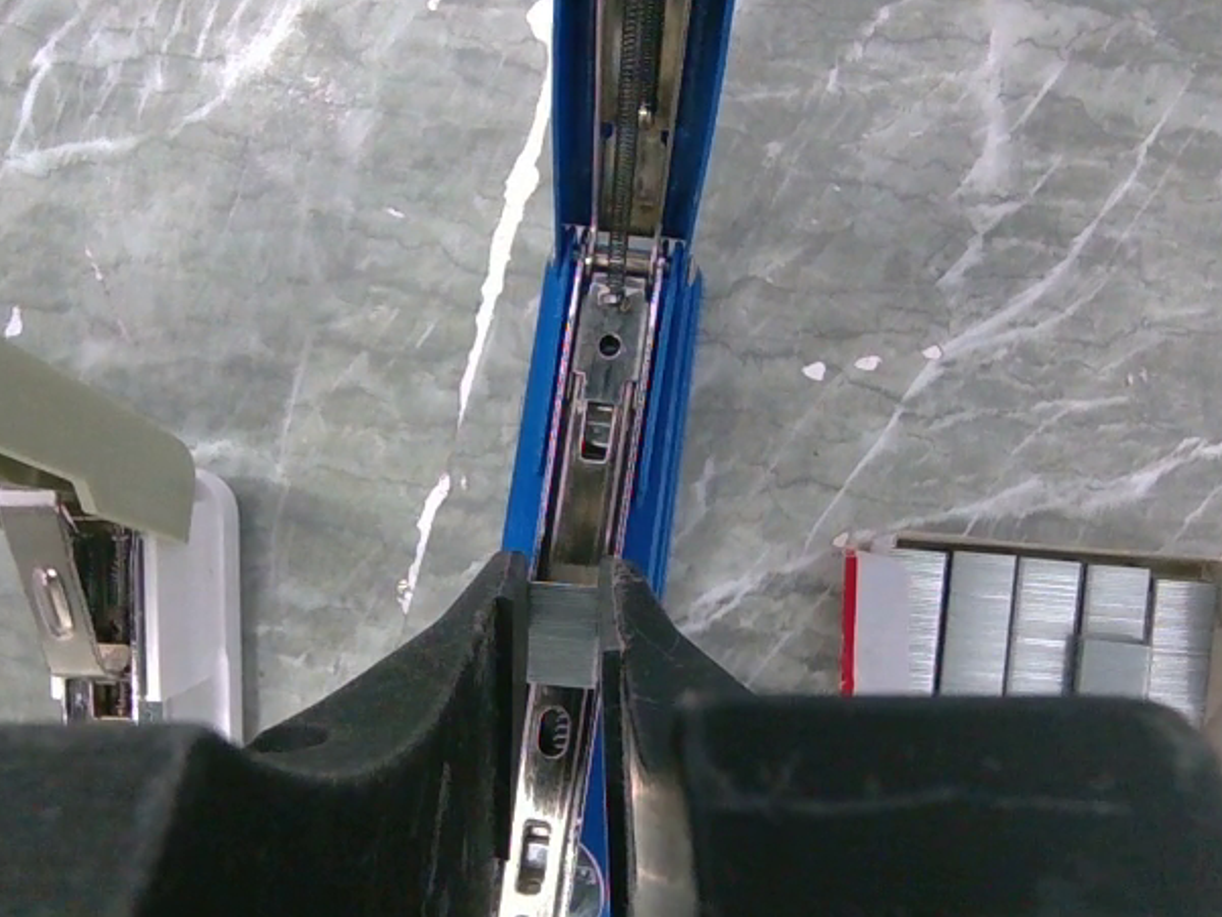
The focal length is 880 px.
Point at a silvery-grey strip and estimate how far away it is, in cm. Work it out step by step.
Pixel: (983, 570)
Edges: (945, 620), (1010, 627)
Size in the image = sqrt((1010 - 945)^2 + (627 - 620)^2) = 65 px
Real size: about 1.3 cm
Distance = focal length * real size / size in the image = 880 * 1.3 / 65 = 17.6 cm
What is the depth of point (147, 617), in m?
0.163
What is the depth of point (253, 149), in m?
0.188
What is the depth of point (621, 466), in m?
0.157
